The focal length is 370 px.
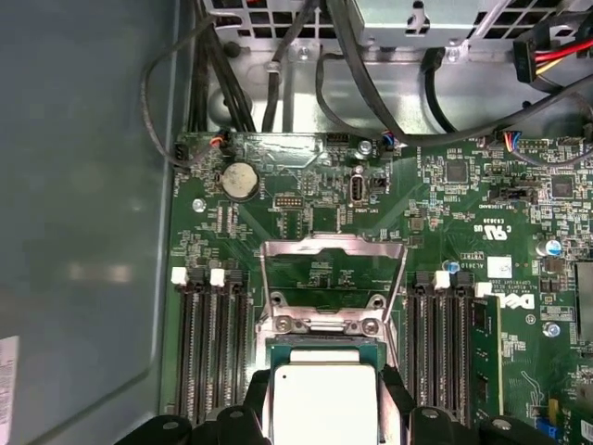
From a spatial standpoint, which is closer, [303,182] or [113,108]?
[113,108]

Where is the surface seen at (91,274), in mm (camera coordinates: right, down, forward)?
(-79, 18, 141)

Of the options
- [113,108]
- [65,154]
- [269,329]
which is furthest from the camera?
[269,329]

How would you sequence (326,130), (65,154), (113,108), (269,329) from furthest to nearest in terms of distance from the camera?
1. (326,130)
2. (269,329)
3. (113,108)
4. (65,154)

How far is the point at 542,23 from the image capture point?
6.80 inches

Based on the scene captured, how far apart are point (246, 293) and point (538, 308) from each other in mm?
159

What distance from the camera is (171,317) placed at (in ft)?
0.668

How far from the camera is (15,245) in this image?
10.4 centimetres

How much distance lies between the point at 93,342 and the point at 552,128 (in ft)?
0.883

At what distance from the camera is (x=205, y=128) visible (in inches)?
9.11

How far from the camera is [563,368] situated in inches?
7.60

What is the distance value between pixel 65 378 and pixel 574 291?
243 mm

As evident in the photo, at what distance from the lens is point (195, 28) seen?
0.205 metres

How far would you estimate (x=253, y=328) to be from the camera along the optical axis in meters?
0.201

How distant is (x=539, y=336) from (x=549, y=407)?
0.035 meters

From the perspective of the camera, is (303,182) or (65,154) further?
(303,182)

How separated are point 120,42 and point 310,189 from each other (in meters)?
0.115

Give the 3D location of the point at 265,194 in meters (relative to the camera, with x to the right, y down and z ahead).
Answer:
(-0.017, -0.019, 0.211)

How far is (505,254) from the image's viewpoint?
20.1cm

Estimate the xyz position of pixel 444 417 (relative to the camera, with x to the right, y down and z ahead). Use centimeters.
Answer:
(4.1, 5.2, 10.0)

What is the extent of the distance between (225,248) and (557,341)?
187 millimetres

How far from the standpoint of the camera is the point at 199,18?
21.7 cm

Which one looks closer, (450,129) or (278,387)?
(278,387)
